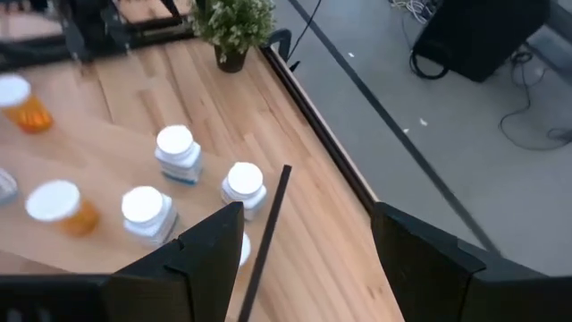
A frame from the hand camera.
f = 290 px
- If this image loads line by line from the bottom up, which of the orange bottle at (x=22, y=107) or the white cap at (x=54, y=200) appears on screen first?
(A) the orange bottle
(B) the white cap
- B
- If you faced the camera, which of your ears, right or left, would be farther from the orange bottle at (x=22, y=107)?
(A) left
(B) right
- A
